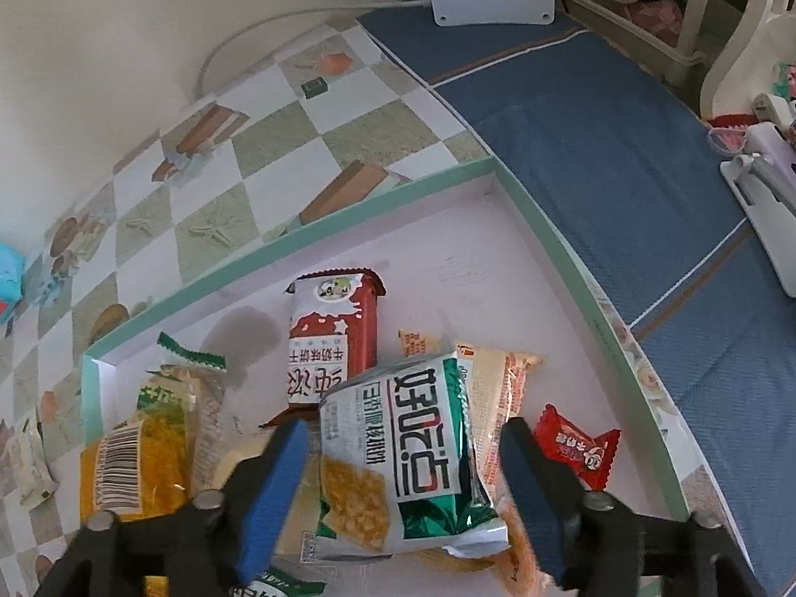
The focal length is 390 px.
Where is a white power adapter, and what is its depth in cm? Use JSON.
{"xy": [492, 0], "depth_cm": 27.2}
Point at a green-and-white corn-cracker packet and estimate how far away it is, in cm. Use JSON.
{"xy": [412, 458], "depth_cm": 11.6}
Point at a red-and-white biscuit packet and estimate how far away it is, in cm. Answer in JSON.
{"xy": [332, 343], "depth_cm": 17.8}
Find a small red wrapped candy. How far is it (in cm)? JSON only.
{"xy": [578, 445], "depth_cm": 15.2}
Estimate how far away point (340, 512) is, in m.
0.12
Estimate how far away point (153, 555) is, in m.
0.06
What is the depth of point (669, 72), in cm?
25.8
